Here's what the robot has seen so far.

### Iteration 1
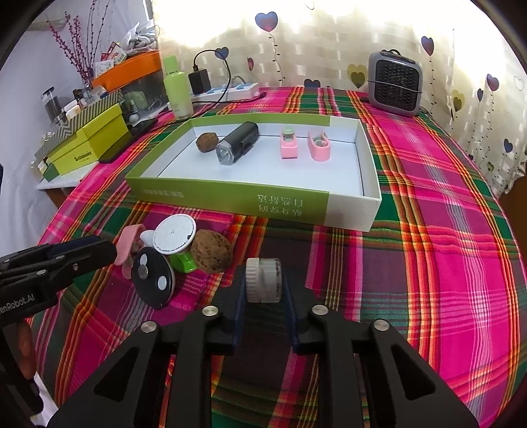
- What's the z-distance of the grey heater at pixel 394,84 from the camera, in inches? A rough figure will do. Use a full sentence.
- From where the picture was taken, the grey heater at pixel 394,84 is about 10 inches away.
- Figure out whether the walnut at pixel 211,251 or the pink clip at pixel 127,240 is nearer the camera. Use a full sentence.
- Of the pink clip at pixel 127,240 and the walnut at pixel 211,251, nearest the camera position is the walnut.
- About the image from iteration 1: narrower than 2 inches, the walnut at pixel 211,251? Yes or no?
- Yes

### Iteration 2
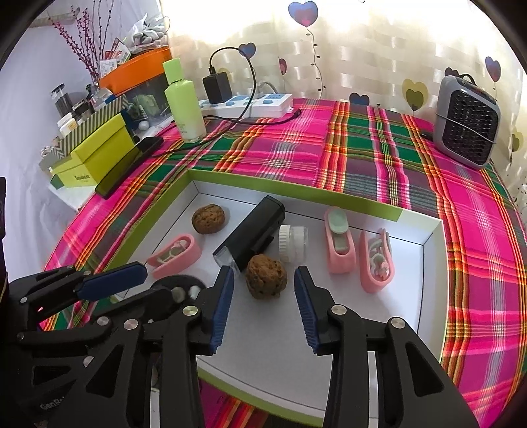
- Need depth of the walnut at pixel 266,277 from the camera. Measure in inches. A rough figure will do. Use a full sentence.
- The walnut at pixel 266,277 appears at a camera distance of 5 inches.
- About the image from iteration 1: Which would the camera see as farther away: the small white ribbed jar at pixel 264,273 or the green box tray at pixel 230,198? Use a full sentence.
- Ranking the small white ribbed jar at pixel 264,273 and the green box tray at pixel 230,198 by depth, the farther comes out as the green box tray.
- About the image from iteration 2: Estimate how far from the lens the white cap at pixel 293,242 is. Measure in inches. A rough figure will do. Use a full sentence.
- The white cap at pixel 293,242 sits 5 inches from the camera.
